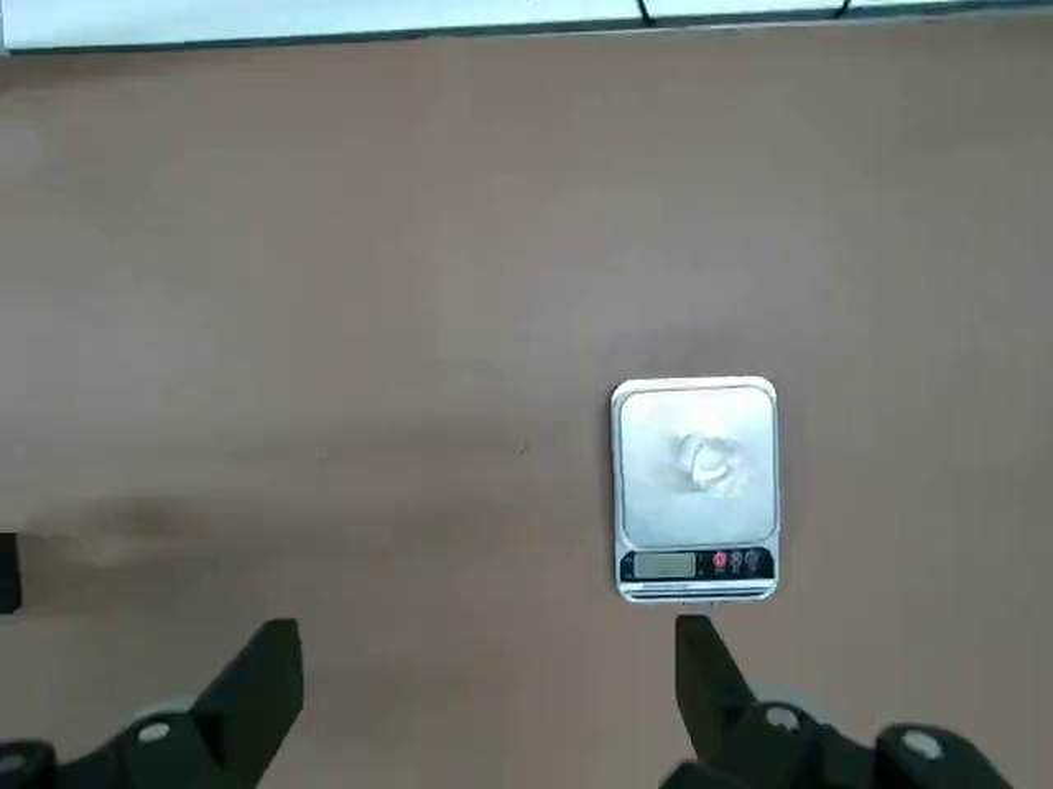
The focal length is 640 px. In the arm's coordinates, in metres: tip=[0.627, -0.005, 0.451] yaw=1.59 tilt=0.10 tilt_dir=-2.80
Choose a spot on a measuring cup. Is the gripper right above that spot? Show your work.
Measuring cup: at (714, 464)
Spot straight below the gripper: (536, 444)
Error right in the picture ≈ 0.157 m
Error up in the picture ≈ -0.015 m
Picture right, in the arm's axes = (cos(yaw), sin(yaw)) = (cos(1.59), sin(1.59)) = (-0.019, 1.000)
Picture up, in the arm's axes = (-sin(yaw), cos(yaw)) = (-1.000, -0.019)
Move = error right · picture right + error up · picture up = 0.157 · (-0.019, 1.000) + (-0.015) · (-1.000, -0.019) = (0.012, 0.157) m
Target = tip + move = (0.627, -0.005) + (0.012, 0.157) = (0.639, 0.152) m
Distance to move = √(0.012² + 0.157²) = 0.157 m
Lined up (within 0.02 m)? 0.157 ≥ 0.02, so no
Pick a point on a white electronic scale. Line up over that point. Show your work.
White electronic scale: at (698, 523)
Spot straight below the gripper: (536, 444)
Error right in the picture ≈ 0.144 m
Error up in the picture ≈ -0.068 m
Picture right, in the arm's axes = (cos(yaw), sin(yaw)) = (cos(1.59), sin(1.59)) = (-0.019, 1.000)
Picture up, in the arm's axes = (-sin(yaw), cos(yaw)) = (-1.000, -0.019)
Move = error right · picture right + error up · picture up = 0.144 · (-0.019, 1.000) + (-0.068) · (-1.000, -0.019) = (0.065, 0.145) m
Target = tip + move = (0.627, -0.005) + (0.065, 0.145) = (0.692, 0.140) m
Distance to move = √(0.065² + 0.145²) = 0.159 m
Lined up before the move (within 0.02 m)? 0.159 ≥ 0.02, so no
